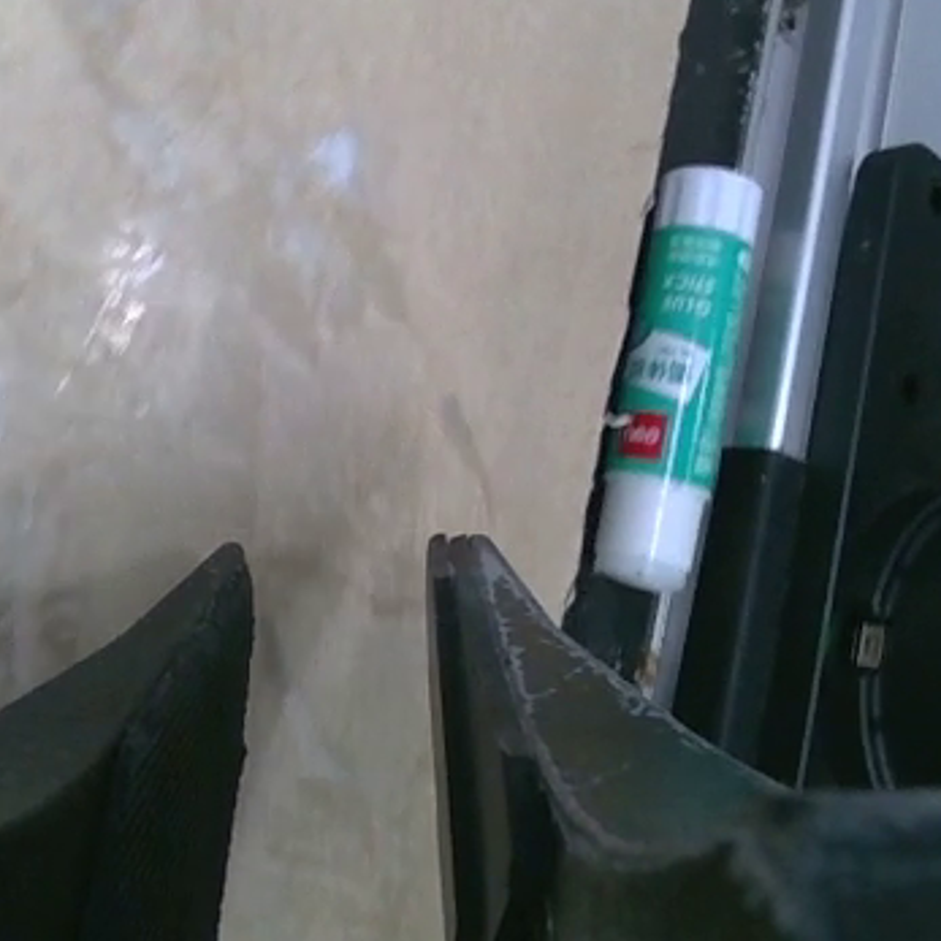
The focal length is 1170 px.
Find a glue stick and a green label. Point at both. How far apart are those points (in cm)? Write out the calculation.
Glue stick: at (660, 462), depth ~ 20.6 cm
Green label: at (701, 261), depth ~ 21.3 cm
Offset in the image plane ~ 3.7 cm
Depth offset = 21.3 - 20.6 = 0.7 cm
Total distance = sqrt(offset in the image plane**2 + depth offset**2) = sqrt(3.7**2 + 0.7**2) = 3.8 cm
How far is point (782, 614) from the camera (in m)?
0.21
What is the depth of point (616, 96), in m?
0.20
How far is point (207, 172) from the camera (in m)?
0.15
